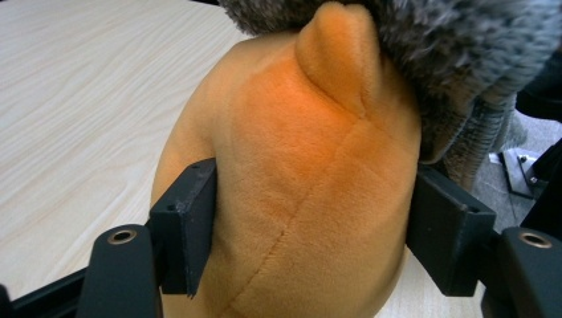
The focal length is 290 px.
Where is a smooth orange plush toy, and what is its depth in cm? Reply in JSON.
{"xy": [301, 115], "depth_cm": 7.1}
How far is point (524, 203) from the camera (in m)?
1.059
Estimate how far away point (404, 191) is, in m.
0.076
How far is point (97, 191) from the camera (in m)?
0.190
